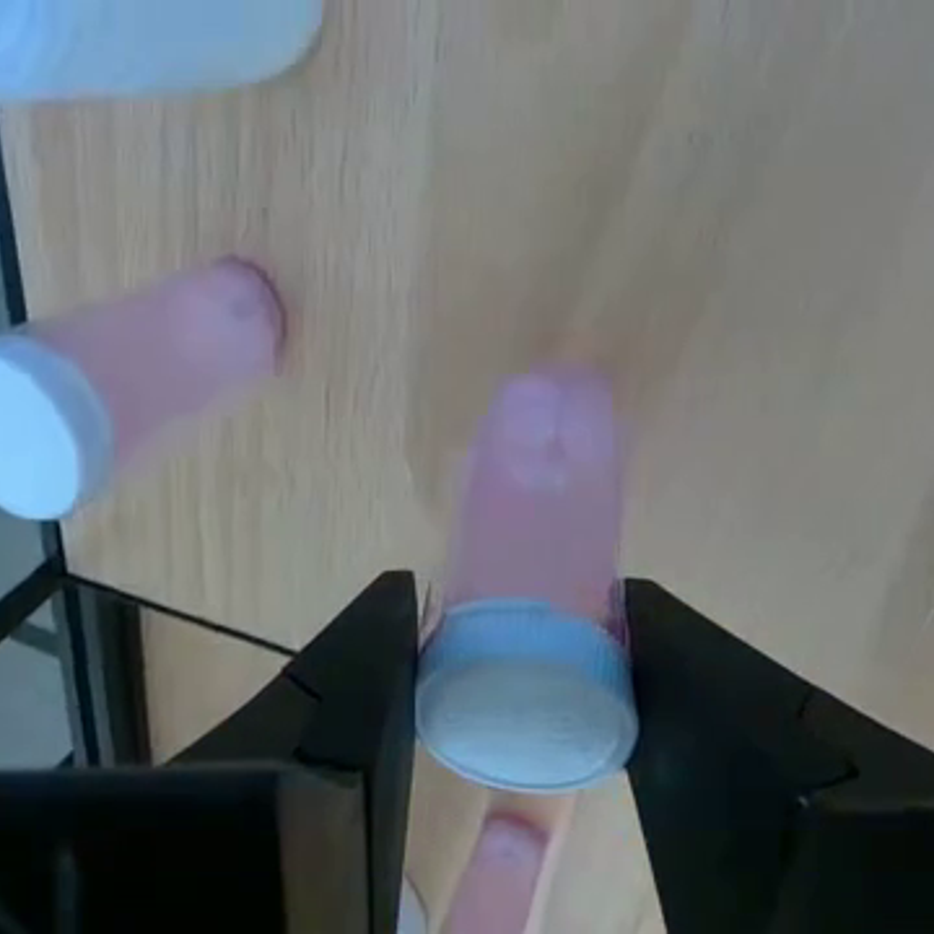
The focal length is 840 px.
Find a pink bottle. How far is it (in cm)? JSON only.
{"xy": [63, 398], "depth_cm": 11.7}
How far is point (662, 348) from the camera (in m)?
0.14
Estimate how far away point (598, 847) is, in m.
0.28
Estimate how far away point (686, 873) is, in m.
0.08
